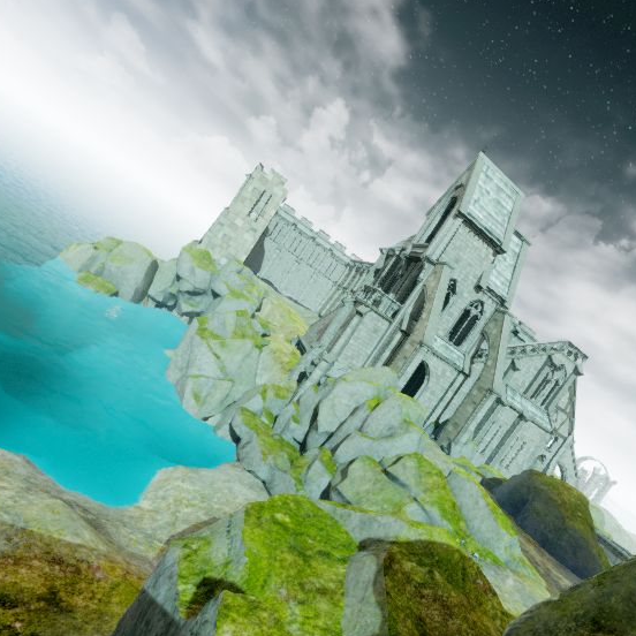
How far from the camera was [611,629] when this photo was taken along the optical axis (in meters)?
2.74

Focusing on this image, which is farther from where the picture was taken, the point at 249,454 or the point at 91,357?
the point at 91,357

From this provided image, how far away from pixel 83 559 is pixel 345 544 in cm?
668

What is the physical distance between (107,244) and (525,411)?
4679 centimetres

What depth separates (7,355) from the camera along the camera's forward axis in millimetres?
25864

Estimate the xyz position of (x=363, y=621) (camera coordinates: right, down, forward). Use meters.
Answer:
(0.57, 3.73, 4.42)

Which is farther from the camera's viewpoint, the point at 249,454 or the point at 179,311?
the point at 179,311

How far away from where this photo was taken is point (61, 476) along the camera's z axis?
1634 cm

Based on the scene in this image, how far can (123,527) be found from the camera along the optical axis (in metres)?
13.7

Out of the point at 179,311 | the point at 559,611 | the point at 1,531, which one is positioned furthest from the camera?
the point at 179,311

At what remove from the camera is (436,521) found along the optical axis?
14303 mm

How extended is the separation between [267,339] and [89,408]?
49.9 ft

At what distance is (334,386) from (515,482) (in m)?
12.7

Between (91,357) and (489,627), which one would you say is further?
(91,357)

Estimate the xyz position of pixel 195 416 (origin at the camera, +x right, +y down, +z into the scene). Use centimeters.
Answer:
(-859, 698, 2640)

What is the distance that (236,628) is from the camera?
10.5 feet

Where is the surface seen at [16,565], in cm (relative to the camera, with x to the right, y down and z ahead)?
(-604, 498, 765)

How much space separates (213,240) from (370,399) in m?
32.2

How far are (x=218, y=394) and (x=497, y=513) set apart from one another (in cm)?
1964

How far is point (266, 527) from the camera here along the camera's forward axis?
18.8ft

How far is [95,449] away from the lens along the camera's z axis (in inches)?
804

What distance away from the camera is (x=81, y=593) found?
7760mm

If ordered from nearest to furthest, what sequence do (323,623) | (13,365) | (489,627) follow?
(323,623)
(489,627)
(13,365)
